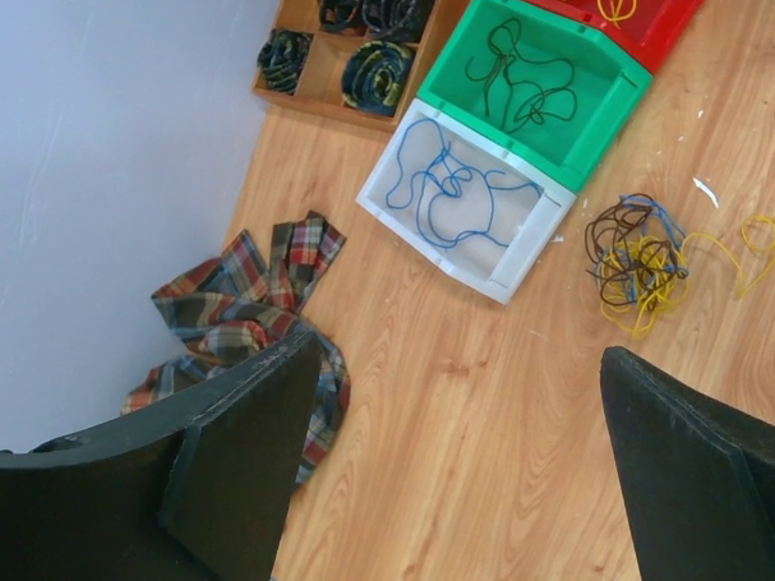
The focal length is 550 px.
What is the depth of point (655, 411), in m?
0.105
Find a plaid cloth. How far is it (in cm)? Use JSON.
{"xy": [230, 305], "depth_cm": 70.7}
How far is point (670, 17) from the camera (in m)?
0.464
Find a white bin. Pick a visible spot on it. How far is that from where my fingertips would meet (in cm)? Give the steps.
Where the fingertips would meet: at (457, 349), depth ≈ 14.9 cm
White bin: at (471, 204), depth ≈ 57.8 cm
Forward = object depth − fingertip depth = 57.8 − 14.9 = 42.9 cm
Right of the fingertips ≈ 1.2 cm
Down from the fingertips ≈ -9.7 cm
Straight-line distance = √(forward² + right² + down²) = √(42.9² + 1.2² + (-9.7)²) = 44.0 cm
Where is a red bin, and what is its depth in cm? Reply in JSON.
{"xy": [651, 24], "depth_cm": 46.6}
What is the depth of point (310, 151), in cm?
71.4
